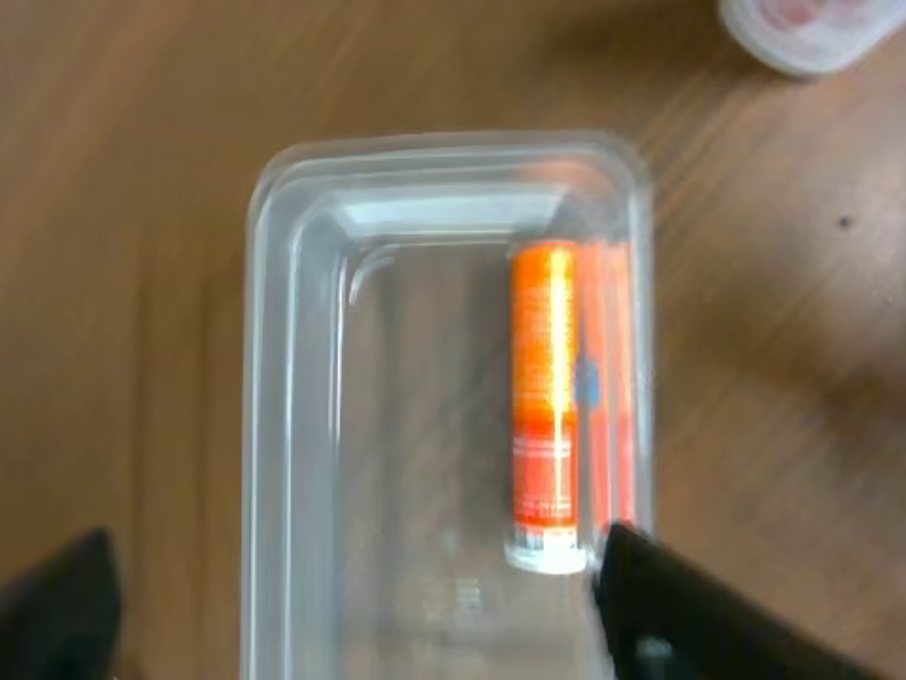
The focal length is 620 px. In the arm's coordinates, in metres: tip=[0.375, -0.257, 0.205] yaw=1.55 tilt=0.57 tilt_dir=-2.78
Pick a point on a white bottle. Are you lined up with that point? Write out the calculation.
White bottle: pixel (808, 36)
Where the gripper would land: (465, 440)
Offset right in the image ~ 0.153 m
Offset up in the image ~ 0.181 m
Image right, in the arm's axes = (cos(yaw), sin(yaw)) = (cos(1.55), sin(1.55)) = (0.021, 1.000)
Image up, in the arm's axes = (-sin(yaw), cos(yaw)) = (-1.000, 0.021)
Move = offset right * image right + offset up * image up = 0.153 * (0.021, 1.000) + 0.181 * (-1.000, 0.021) = (-0.178, 0.157) m
Target = tip + move = (0.375, -0.257) + (-0.178, 0.157) = (0.197, -0.100) m
Distance to move = sqrt((-0.178)**2 + 0.157**2) = 0.237 m
Lined up (within 0.02 m)? 0.237 >= 0.02, so no
